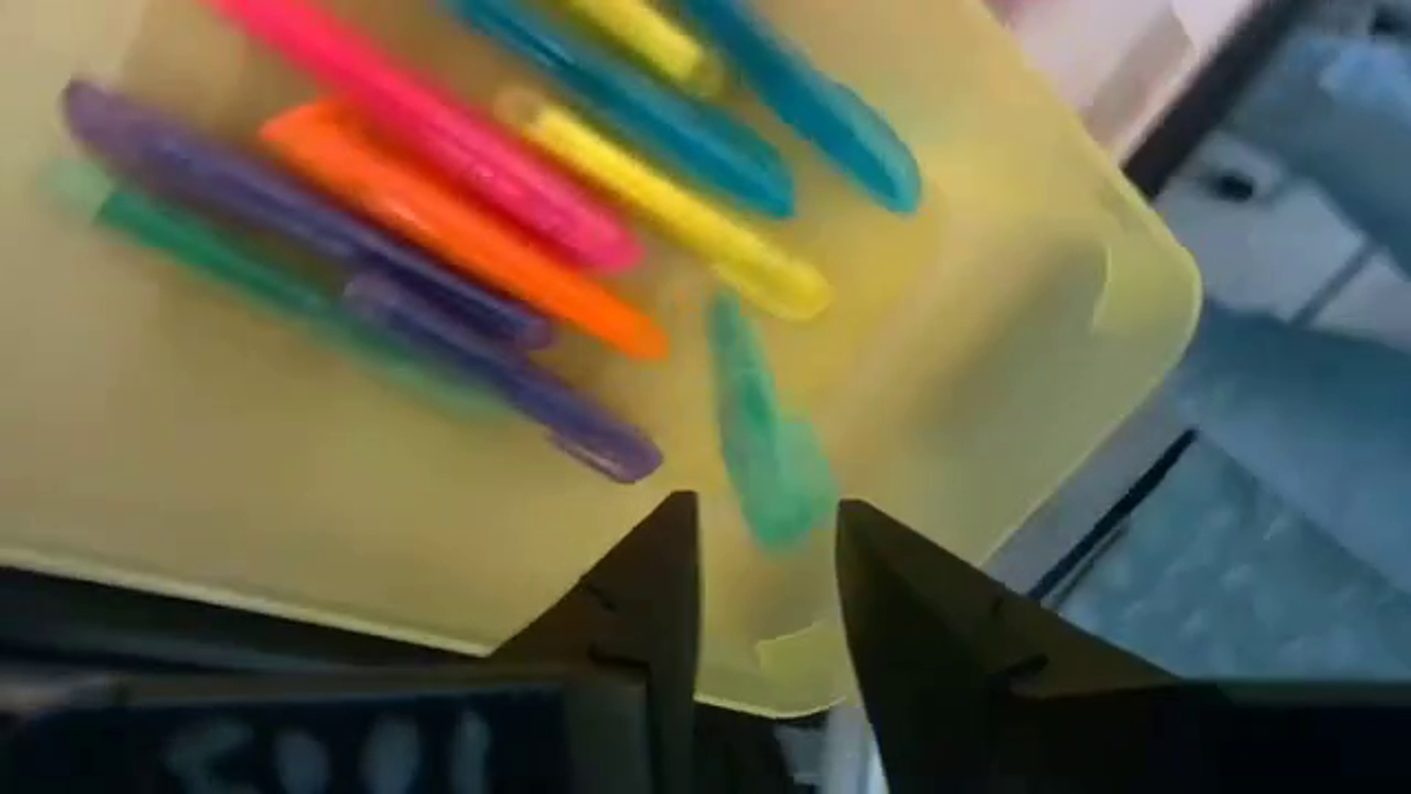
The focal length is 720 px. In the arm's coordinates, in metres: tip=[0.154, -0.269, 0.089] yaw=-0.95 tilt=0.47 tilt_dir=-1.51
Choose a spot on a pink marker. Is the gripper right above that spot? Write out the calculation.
Pink marker: at (413, 113)
Spot straight below the gripper: (637, 331)
Error right in the image: about -0.037 m
Error up in the image: about 0.050 m
Image right, in the arm's axes = (cos(yaw), sin(yaw)) = (cos(-0.95), sin(-0.95)) = (0.582, -0.813)
Image up, in the arm's axes = (-sin(yaw), cos(yaw)) = (0.813, 0.582)
Move = error right * image right + error up * image up = -0.037 * (0.582, -0.813) + 0.050 * (0.813, 0.582) = (0.019, 0.059) m
New position = tip + move = (0.154, -0.269) + (0.019, 0.059) = (0.173, -0.210) m
Length of the move = sqrt(0.019^2 + 0.059^2) = 0.062 m
Lined up (within 0.02 m)? 0.062 >= 0.02, so no
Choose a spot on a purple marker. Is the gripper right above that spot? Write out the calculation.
Purple marker: at (148, 146)
Spot straight below the gripper: (637, 331)
Error right in the image: about -0.081 m
Error up in the image: about 0.047 m
Image right, in the arm's axes = (cos(yaw), sin(yaw)) = (cos(-0.95), sin(-0.95)) = (0.582, -0.813)
Image up, in the arm's axes = (-sin(yaw), cos(yaw)) = (0.813, 0.582)
Move = error right * image right + error up * image up = -0.081 * (0.582, -0.813) + 0.047 * (0.813, 0.582) = (-0.009, 0.093) m
New position = tip + move = (0.154, -0.269) + (-0.009, 0.093) = (0.145, -0.176) m
Length of the move = sqrt((-0.009)^2 + 0.093^2) = 0.093 m
Lined up (within 0.02 m)? 0.093 >= 0.02, so no
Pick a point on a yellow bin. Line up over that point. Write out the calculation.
Yellow bin: at (228, 475)
Spot straight below the gripper: (637, 331)
Error right in the image: about -0.093 m
Error up in the image: about -0.025 m
Image right, in the arm's axes = (cos(yaw), sin(yaw)) = (cos(-0.95), sin(-0.95)) = (0.582, -0.813)
Image up, in the arm's axes = (-sin(yaw), cos(yaw)) = (0.813, 0.582)
Move = error right * image right + error up * image up = -0.093 * (0.582, -0.813) + (-0.025) * (0.813, 0.582) = (-0.074, 0.061) m
New position = tip + move = (0.154, -0.269) + (-0.074, 0.061) = (0.080, -0.208) m
Length of the move = sqrt((-0.074)^2 + 0.061^2) = 0.096 m
Lined up before moving (within 0.02 m)? 0.096 >= 0.02, so no
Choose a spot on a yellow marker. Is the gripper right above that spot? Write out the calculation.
Yellow marker: at (777, 279)
Spot straight below the gripper: (637, 331)
Error right in the image: about 0.034 m
Error up in the image: about 0.009 m
Image right, in the arm's axes = (cos(yaw), sin(yaw)) = (cos(-0.95), sin(-0.95)) = (0.582, -0.813)
Image up, in the arm's axes = (-sin(yaw), cos(yaw)) = (0.813, 0.582)
Move = error right * image right + error up * image up = 0.034 * (0.582, -0.813) + 0.009 * (0.813, 0.582) = (0.027, -0.022) m
New position = tip + move = (0.154, -0.269) + (0.027, -0.022) = (0.181, -0.291) m
Length of the move = sqrt(0.027^2 + (-0.022)^2) = 0.035 m
Lined up (within 0.02 m)? 0.035 >= 0.02, so no
